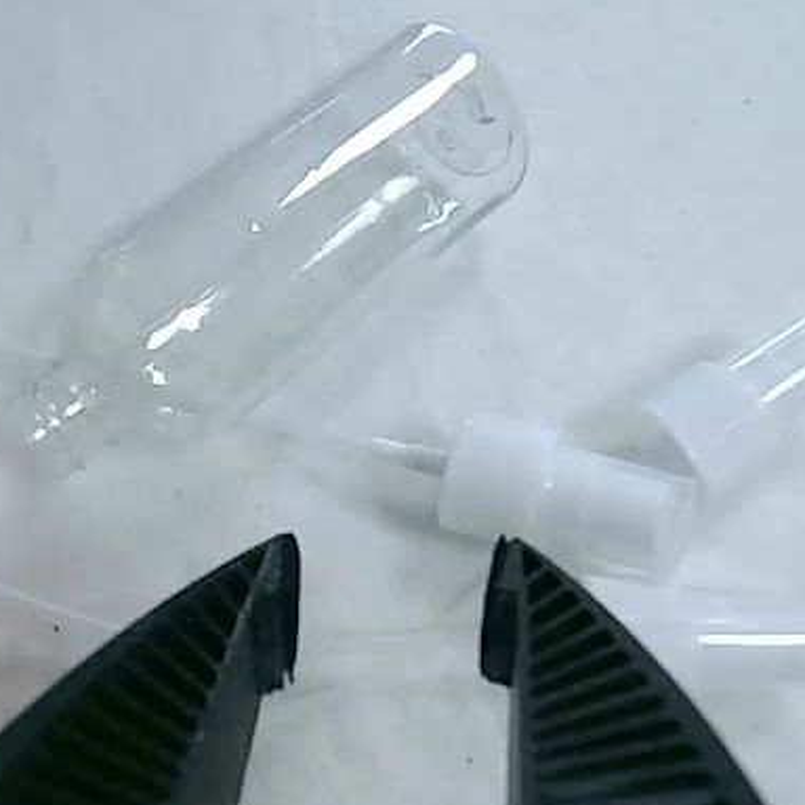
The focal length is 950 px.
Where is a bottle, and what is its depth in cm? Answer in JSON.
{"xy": [209, 299], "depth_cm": 21.2}
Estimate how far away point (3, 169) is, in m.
0.229
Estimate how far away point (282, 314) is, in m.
0.210
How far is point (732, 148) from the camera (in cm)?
22.3
